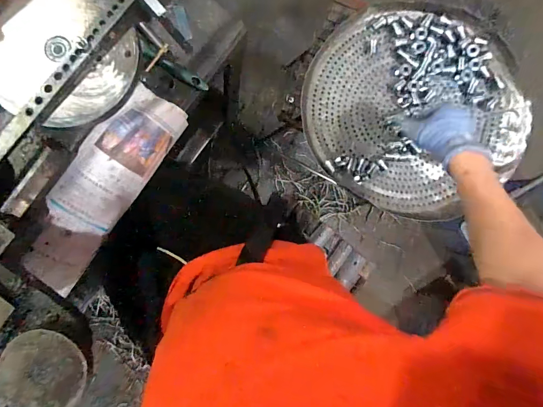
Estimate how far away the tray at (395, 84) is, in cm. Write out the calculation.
Edge pixels: (300, 110), (532, 110)
Actual size ~ 42.1 cm
Size in pixels = 532 - 300 = 232 px
Focal length ~ 340 px
Distance from the camera = focal length * actual size / size in pixels = 340 * 42.1 / 232 = 61.7 cm
